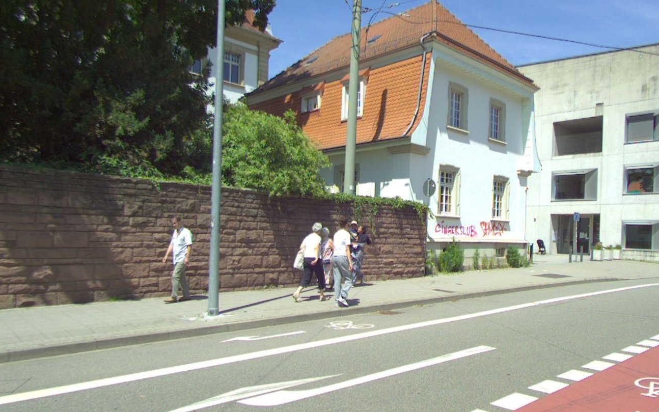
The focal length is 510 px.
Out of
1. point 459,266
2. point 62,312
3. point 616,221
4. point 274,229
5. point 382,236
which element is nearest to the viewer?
point 62,312

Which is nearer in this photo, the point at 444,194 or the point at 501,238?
the point at 444,194

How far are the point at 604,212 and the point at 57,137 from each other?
109 ft

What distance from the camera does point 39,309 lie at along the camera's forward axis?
8719 millimetres

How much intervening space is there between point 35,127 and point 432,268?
41.6 feet

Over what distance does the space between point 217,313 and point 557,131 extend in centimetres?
3487

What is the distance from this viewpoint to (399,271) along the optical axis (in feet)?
51.7

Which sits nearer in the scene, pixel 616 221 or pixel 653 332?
pixel 653 332

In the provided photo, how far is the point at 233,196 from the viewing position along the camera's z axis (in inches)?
463

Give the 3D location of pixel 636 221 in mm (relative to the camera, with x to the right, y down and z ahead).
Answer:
(20352, 969, 32749)

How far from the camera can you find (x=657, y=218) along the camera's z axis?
3170 centimetres

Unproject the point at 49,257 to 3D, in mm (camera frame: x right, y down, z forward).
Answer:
(-5023, 901, 9250)

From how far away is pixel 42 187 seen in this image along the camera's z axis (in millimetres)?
9193

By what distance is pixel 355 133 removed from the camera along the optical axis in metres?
16.1

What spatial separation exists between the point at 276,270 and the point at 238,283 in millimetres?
1118

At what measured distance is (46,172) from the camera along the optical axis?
9245mm

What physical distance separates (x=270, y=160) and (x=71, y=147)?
4346 millimetres

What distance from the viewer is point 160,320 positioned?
8190 millimetres

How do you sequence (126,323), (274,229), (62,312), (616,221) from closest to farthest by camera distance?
1. (126,323)
2. (62,312)
3. (274,229)
4. (616,221)

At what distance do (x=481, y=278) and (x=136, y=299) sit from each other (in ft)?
35.5

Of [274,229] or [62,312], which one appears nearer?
[62,312]

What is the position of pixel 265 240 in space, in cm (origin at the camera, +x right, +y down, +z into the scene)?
(-154, 82, 1236)

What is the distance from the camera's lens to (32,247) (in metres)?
9.06
